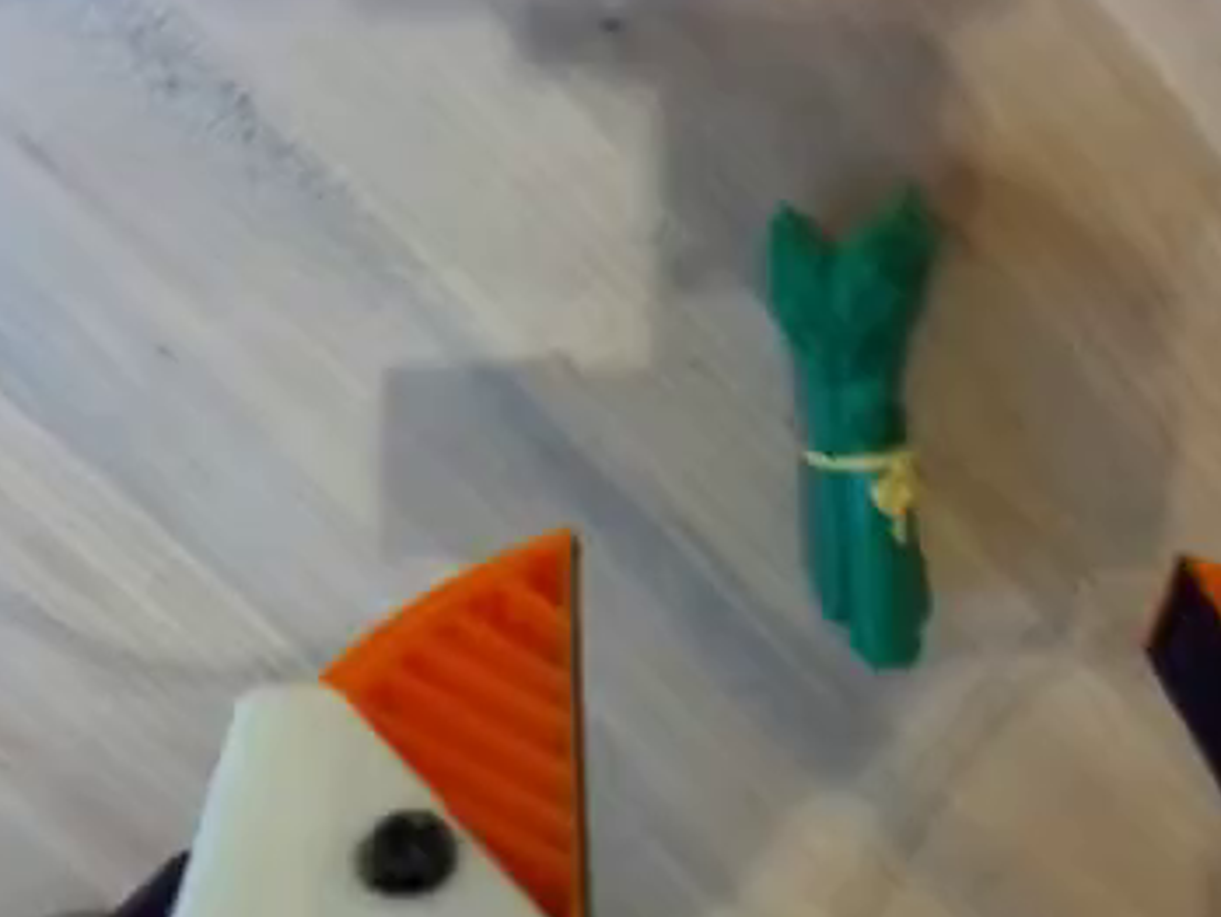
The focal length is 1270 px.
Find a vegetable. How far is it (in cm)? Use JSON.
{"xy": [858, 428], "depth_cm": 27.3}
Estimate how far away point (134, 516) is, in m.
0.304
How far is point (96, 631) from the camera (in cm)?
31.5
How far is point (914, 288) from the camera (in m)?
0.262
